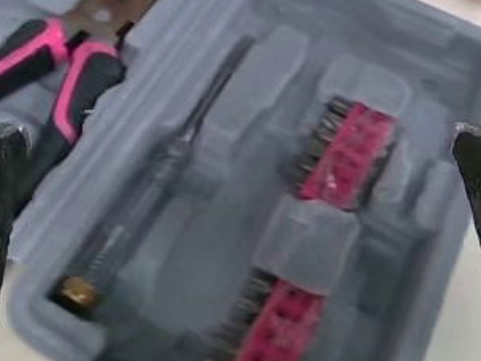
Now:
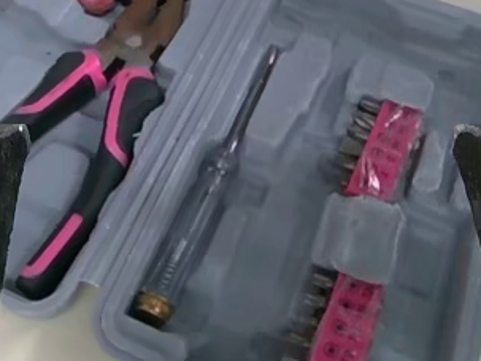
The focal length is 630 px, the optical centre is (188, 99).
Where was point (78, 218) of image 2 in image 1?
hidden
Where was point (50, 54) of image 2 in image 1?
[14, 20]
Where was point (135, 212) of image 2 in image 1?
[73, 191]
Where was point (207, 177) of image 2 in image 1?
[155, 163]
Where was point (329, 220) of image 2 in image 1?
[277, 222]
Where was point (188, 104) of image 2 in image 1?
[146, 85]
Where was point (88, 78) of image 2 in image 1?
[47, 48]
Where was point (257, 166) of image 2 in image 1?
[212, 158]
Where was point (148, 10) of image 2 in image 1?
out of view
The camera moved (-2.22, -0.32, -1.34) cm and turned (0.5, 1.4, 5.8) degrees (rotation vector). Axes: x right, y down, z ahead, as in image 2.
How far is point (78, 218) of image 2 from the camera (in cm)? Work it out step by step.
Same point in image 1: hidden, so can't triangulate
Depth by eye ≈ 22.6 cm
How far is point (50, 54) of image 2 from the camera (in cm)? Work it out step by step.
Same point in image 1: (14, 20)
Lens distortion: small
With the camera's turn undone = (14, 20) rotated by (-0.5, -1.4, -5.8) degrees = (-9, 44)
Parallax in x = -9 - 50 = -59 px
Pixels from centre = -9 - 188 = -197 px
Depth = (focal length · move right - pixels from centre · move ahead) / parallax = (630 · (-2.22) - (-197) · (-1.34)) / (-59) = (-1398.6 - 263.98) / (-59) = -1662.58 / (-59) = 28.2 cm
